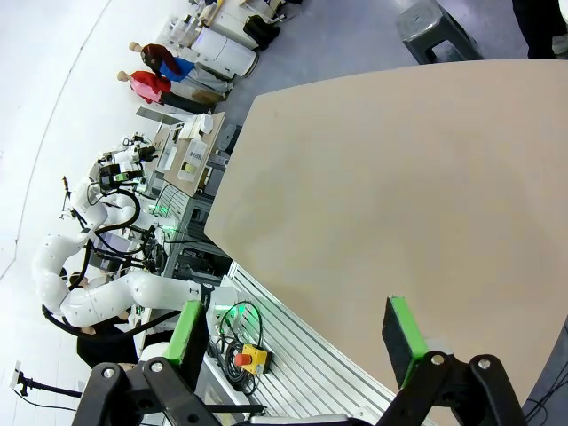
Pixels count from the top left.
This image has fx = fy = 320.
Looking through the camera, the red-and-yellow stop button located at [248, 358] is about 34.9 inches away.
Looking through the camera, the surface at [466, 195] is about 17.8 inches away.
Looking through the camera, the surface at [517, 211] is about 14.7 inches away.
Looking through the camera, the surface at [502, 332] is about 13.6 inches away.
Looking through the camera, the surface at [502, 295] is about 14.3 inches away.
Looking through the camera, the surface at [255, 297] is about 42.5 inches away.
